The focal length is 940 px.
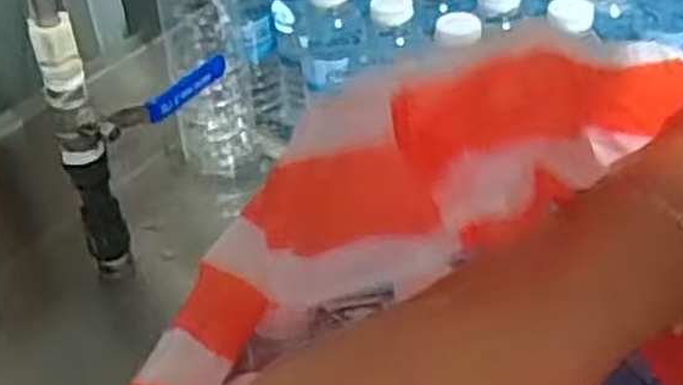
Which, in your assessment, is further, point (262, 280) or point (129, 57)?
point (129, 57)

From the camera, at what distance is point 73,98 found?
578 mm

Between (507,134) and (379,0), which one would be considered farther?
(379,0)

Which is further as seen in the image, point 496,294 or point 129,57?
point 129,57

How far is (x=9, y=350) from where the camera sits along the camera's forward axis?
0.677 m

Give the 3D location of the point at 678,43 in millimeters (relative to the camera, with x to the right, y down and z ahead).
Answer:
(259, -115, 722)

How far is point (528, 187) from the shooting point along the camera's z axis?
0.248m

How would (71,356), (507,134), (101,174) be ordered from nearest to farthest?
(507,134) → (101,174) → (71,356)

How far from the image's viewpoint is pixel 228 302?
377 mm

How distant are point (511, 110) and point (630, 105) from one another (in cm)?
7.7

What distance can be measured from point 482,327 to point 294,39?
0.555 metres

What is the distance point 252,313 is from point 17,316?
1.204 feet

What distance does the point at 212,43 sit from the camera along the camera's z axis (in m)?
0.669

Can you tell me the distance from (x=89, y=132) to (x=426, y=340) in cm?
38.3

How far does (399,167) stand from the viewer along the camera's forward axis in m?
0.243

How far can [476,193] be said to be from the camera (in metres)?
0.248

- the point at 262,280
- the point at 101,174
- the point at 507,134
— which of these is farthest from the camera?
the point at 101,174

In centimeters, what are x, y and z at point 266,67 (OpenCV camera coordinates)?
(-6.7, -11.1, 83.2)

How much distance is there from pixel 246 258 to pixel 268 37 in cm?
43.7

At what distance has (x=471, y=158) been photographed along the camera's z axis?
24.3 cm

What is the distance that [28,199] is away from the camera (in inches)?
26.29

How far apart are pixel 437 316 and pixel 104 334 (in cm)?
51.3

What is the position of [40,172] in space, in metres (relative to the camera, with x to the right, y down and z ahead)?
(-0.214, -0.014, 0.663)
